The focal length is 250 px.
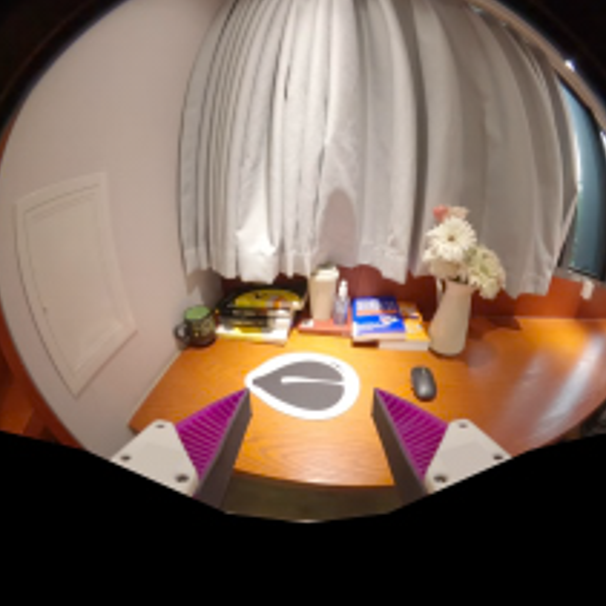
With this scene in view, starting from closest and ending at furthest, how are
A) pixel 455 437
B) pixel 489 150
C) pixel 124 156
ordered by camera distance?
1. pixel 455 437
2. pixel 124 156
3. pixel 489 150

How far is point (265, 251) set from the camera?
1.919 ft

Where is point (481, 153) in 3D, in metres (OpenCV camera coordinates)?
(0.556, -0.462, 0.521)

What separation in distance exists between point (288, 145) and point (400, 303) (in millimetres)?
604

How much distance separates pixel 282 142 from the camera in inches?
19.27

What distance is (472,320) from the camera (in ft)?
2.501

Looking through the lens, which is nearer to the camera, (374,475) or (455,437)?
(455,437)

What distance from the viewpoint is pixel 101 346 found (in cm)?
37.3

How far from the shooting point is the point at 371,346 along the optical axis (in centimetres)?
68.4

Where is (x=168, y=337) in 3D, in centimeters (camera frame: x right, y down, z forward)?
(-36.7, 9.6, 61.0)

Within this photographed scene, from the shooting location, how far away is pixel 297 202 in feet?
1.859

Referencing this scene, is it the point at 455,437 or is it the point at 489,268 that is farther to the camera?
the point at 489,268

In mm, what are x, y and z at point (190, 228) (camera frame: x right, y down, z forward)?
(-314, -206, 632)

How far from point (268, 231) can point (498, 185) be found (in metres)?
0.702

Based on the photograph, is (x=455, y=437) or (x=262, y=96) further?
(x=262, y=96)

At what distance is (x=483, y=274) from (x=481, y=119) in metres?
0.542

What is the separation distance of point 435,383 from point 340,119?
2.164 feet

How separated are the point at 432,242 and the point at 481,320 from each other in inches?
19.36

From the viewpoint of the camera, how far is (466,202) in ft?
1.797

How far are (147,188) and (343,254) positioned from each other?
555 millimetres

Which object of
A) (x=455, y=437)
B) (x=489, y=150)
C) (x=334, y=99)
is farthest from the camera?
(x=489, y=150)

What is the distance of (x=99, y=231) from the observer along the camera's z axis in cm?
34.1

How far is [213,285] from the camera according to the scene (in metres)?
0.843
